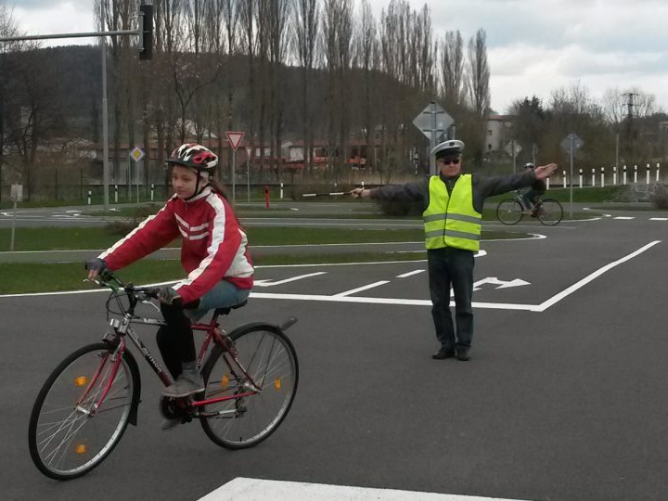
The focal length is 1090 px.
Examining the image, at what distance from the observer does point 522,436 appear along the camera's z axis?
6.34m

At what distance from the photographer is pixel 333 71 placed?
76.6m

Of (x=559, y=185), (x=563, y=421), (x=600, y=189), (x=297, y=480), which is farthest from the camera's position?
(x=559, y=185)

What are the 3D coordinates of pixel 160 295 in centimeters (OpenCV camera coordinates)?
(-82, 21, 517)

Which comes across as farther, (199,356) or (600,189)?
(600,189)

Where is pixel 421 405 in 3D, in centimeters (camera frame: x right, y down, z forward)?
(58, 103, 723)

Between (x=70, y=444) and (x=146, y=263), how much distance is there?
47.5ft

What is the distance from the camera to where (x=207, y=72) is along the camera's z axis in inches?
2154

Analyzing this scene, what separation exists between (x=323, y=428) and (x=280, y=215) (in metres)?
32.6

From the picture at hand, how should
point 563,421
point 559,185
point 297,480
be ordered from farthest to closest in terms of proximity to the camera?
point 559,185 > point 563,421 > point 297,480

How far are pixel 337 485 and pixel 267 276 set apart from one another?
11.2 metres

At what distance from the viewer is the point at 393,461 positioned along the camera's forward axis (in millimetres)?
5781

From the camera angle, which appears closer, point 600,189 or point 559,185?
point 600,189

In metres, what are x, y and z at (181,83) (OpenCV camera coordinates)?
(-7.45, -8.18, 53.28)

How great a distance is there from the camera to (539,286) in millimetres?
14917

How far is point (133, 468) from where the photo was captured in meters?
5.64

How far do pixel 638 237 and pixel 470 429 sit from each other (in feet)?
70.5

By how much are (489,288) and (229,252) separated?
961 cm

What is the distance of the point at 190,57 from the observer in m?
54.6

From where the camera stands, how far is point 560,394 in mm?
7592

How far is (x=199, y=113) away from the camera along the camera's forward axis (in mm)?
56903

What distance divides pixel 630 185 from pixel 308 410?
48.8m

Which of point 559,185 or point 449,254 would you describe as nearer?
point 449,254
